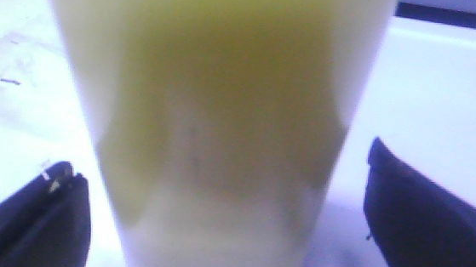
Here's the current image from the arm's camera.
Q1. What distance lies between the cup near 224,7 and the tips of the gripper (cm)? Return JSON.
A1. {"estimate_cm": 6.2}

